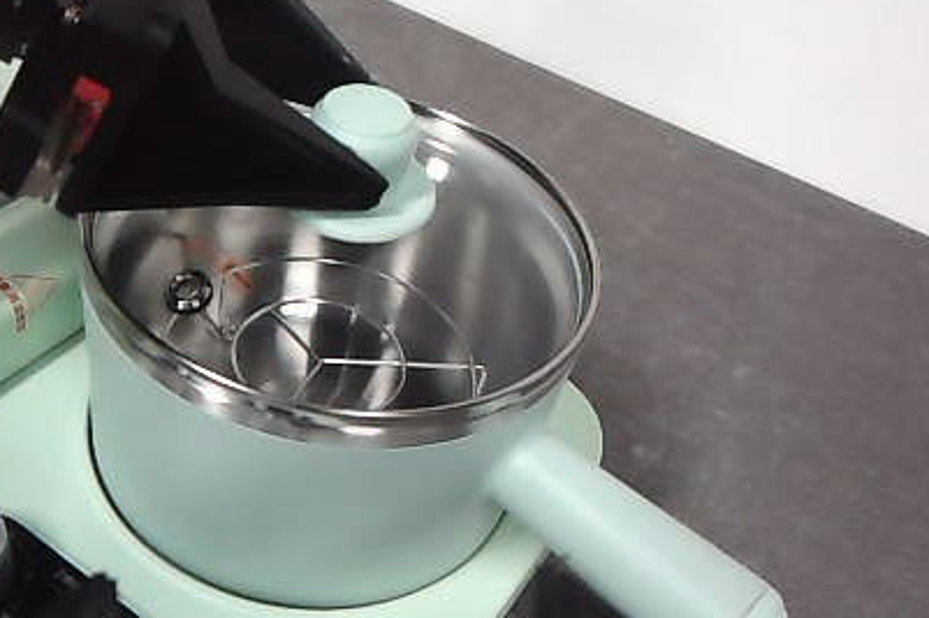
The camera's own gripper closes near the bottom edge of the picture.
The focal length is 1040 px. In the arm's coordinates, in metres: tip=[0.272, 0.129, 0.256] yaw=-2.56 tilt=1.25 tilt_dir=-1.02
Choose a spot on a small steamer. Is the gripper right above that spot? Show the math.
Small steamer: pixel (306, 473)
Going straight down, the gripper lands: below the image
Error right in the image ≈ 0.004 m
Error up in the image ≈ 0.118 m
Image right, in the arm's axes = (cos(yaw), sin(yaw)) = (cos(-2.56), sin(-2.56)) = (-0.836, -0.549)
Image up, in the arm's axes = (-sin(yaw), cos(yaw)) = (0.549, -0.836)
Move = error right × image right + error up × image up = 0.004 × (-0.836, -0.549) + 0.118 × (0.549, -0.836) = (0.061, -0.101) m
Goal = tip + move = (0.272, 0.129) + (0.061, -0.101) = (0.333, 0.028) m
Length of the move = √(0.061² + (-0.101)²) = 0.118 m
Lined up (within 0.02 m)? 0.118 ≥ 0.02, so no
